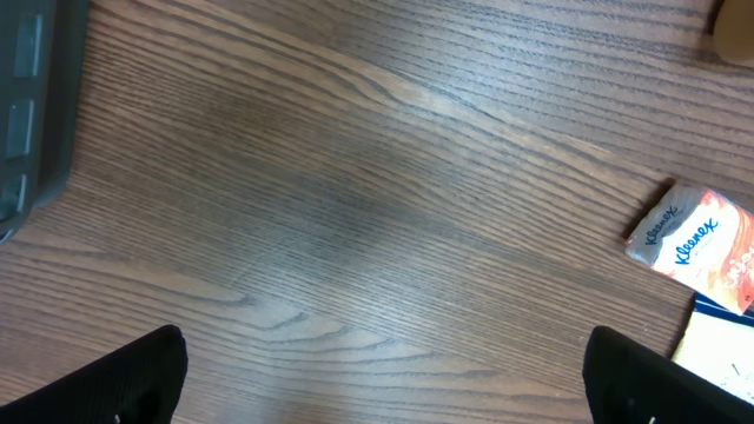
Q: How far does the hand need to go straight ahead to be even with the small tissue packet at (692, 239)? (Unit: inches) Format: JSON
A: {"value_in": 4.2}
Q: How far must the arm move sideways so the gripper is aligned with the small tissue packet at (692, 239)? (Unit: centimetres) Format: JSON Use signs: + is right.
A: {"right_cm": 17.0}
